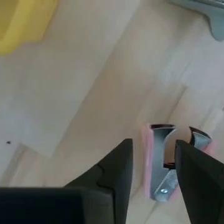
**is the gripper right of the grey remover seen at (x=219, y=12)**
nope

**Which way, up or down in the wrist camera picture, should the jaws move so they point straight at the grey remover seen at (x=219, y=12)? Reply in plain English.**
In this camera frame, the fingers aim at the grey remover seen at (x=219, y=12) once they move up.

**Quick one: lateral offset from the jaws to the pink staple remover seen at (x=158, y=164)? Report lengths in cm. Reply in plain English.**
The left/right gap between the gripper fingers and the pink staple remover seen at (x=158, y=164) measures 0.5 cm right.

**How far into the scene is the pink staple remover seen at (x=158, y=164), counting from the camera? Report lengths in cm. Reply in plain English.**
The camera is separated from the pink staple remover seen at (x=158, y=164) by 13.3 cm.

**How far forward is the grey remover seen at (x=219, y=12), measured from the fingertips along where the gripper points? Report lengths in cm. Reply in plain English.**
The fingertips would draw even with the grey remover seen at (x=219, y=12) after a forward move of 4.0 cm.

